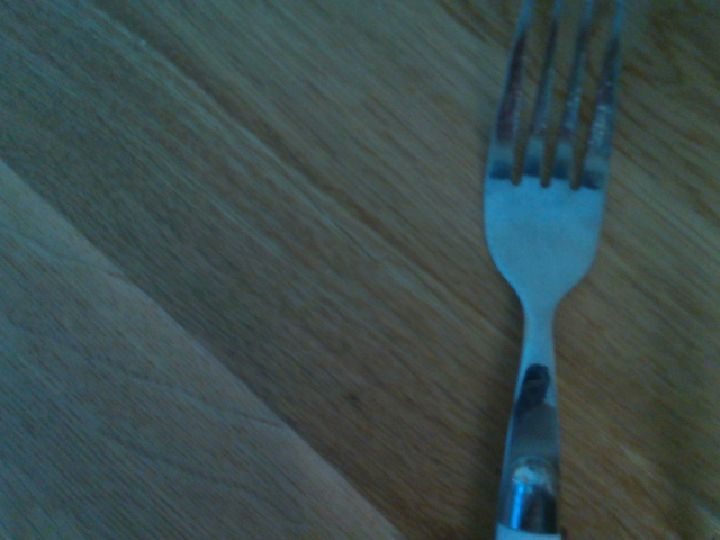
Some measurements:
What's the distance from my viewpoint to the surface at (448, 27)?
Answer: Its depth is about 16.8 cm.
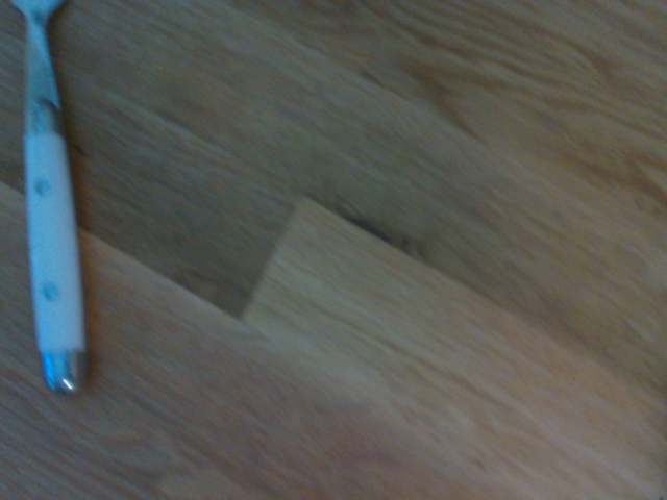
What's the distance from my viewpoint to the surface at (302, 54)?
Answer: Its depth is about 24.6 cm.
